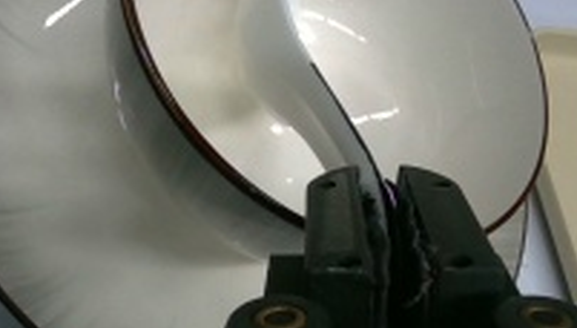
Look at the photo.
the white spoon @ (277, 44)–the spot at (58, 240) distance (m): 0.07
